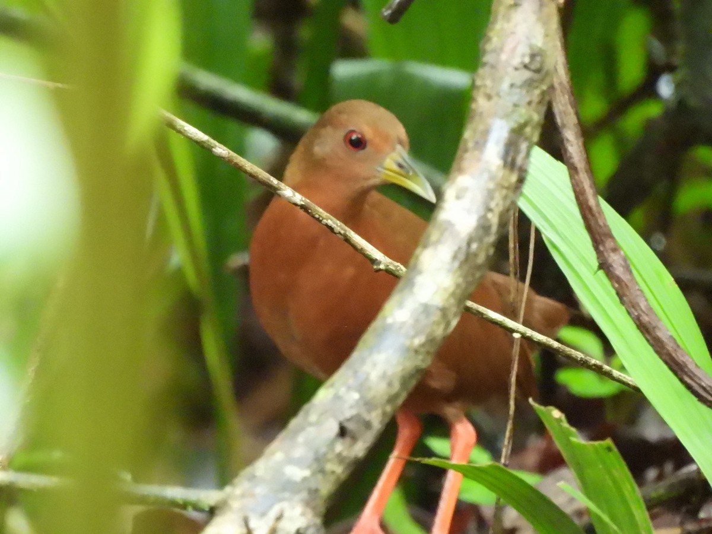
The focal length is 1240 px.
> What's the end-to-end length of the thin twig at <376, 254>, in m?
0.170 metres
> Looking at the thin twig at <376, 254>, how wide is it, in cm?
0.4 centimetres
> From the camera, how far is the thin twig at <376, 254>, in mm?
387 millimetres
